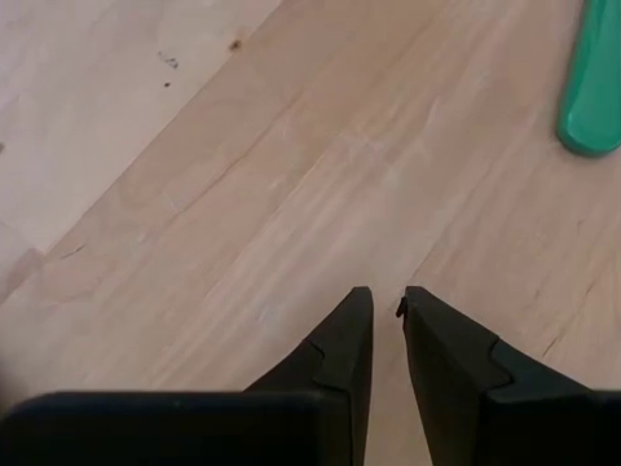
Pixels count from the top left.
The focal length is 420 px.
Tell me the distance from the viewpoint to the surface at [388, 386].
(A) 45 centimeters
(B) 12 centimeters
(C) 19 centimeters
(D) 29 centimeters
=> (B)
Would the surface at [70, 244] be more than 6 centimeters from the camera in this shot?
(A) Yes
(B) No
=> (A)
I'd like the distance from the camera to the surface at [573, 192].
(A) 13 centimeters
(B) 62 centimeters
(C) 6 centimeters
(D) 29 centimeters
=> (A)
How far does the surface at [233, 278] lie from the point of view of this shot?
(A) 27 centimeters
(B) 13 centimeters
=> (B)
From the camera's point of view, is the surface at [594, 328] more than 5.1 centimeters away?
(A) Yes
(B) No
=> (A)
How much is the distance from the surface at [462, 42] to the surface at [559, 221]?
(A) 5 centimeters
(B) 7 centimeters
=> (B)
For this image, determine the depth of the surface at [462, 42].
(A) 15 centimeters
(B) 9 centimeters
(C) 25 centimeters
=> (A)
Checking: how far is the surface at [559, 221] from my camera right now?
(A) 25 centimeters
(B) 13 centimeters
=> (B)
